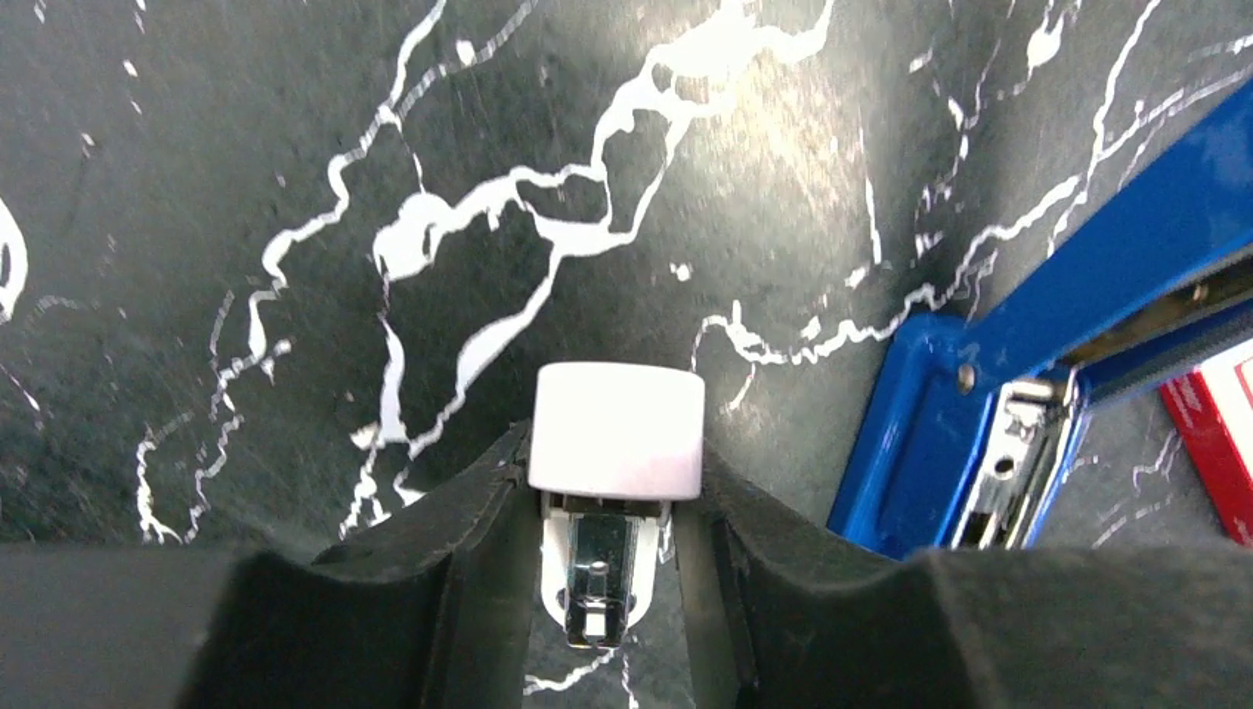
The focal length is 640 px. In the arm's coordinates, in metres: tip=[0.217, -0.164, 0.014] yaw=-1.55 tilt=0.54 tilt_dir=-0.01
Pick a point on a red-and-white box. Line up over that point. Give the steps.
Red-and-white box: pixel (1207, 398)
Where the gripper would land: (604, 436)
Error right in the image ≈ 0.127 m
Error up in the image ≈ 0.015 m
Image right, in the arm's axes = (cos(yaw), sin(yaw)) = (cos(-1.55), sin(-1.55)) = (0.021, -1.000)
Image up, in the arm's axes = (-sin(yaw), cos(yaw)) = (1.000, 0.021)
Move = error right × image right + error up × image up = 0.127 × (0.021, -1.000) + 0.015 × (1.000, 0.021) = (0.018, -0.127) m
Goal = tip + move = (0.217, -0.164) + (0.018, -0.127) = (0.235, -0.291) m
Distance to move = √(0.018² + (-0.127)²) = 0.128 m
Lined up before moving (within 0.02 m)? 0.128 ≥ 0.02, so no
